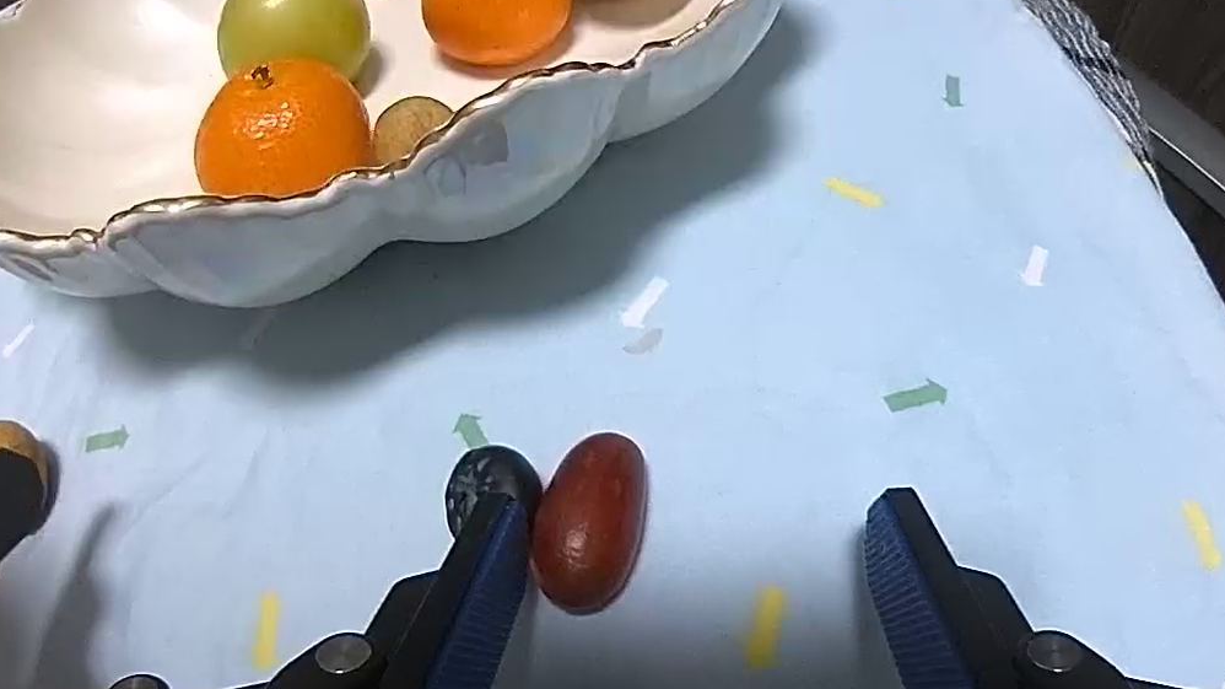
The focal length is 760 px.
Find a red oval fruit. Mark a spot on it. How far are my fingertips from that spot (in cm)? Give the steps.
Where the fingertips would meet: at (701, 513), depth ≈ 12.9 cm
Red oval fruit: at (589, 521), depth ≈ 12.6 cm
Forward = object depth - fingertip depth = 12.6 - 12.9 = -0.3 cm
Right of the fingertips ≈ -1.9 cm
Down from the fingertips ≈ 0.1 cm
Distance = sqrt(forward^2 + right^2 + down^2) = sqrt((-0.3)^2 + (-1.9)^2 + 0.1^2) = 1.9 cm
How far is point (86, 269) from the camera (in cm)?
11.7
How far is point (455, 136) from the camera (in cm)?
11.1
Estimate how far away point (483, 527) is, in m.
0.109
